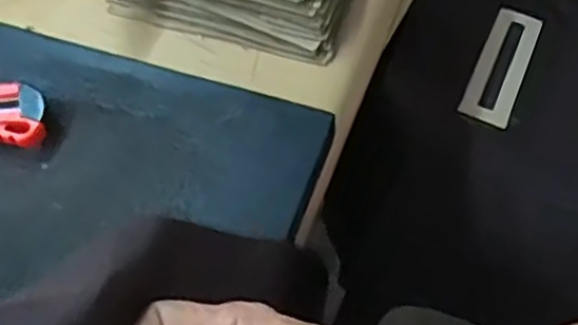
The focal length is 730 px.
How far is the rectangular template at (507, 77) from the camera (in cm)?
67.4
